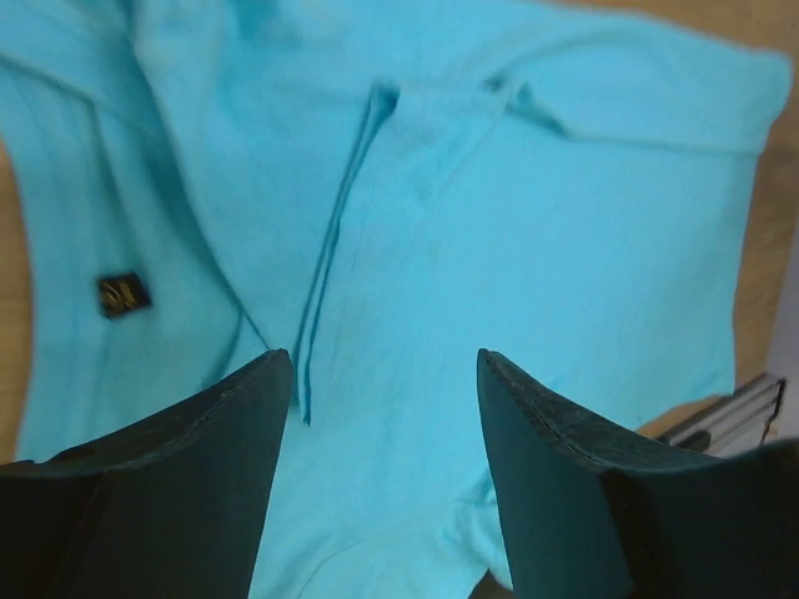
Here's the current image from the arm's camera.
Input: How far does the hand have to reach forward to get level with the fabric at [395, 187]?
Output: Estimated 121mm.
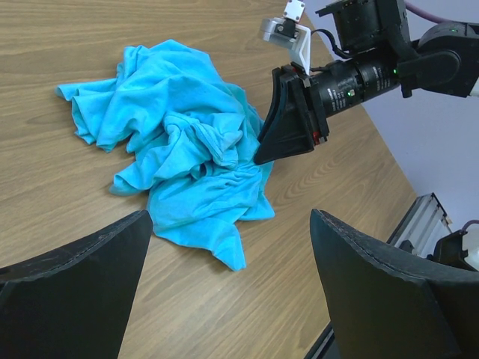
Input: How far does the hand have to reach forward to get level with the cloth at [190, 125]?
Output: Estimated 171mm.
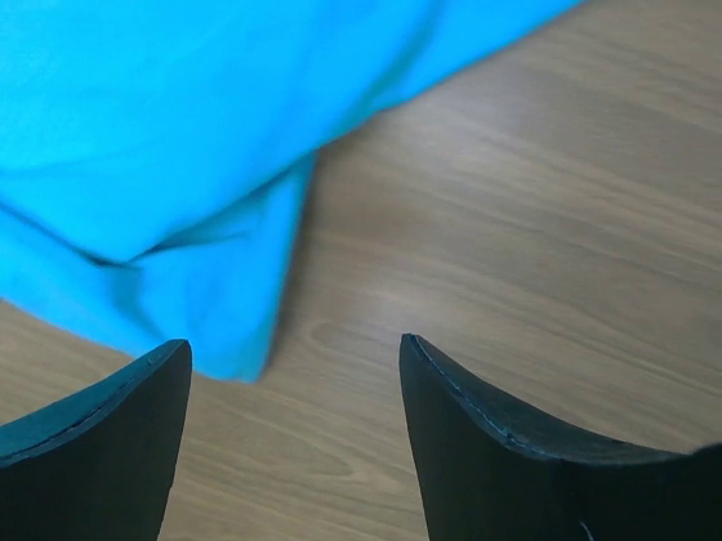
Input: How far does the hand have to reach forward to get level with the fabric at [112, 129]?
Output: Estimated 132mm.
